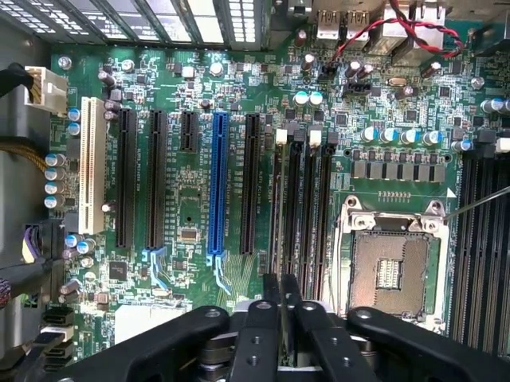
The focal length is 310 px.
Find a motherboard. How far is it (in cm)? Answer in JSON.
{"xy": [217, 170], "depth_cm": 20.0}
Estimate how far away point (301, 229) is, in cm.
20.8
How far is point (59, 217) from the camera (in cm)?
20.9
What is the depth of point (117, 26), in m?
0.181
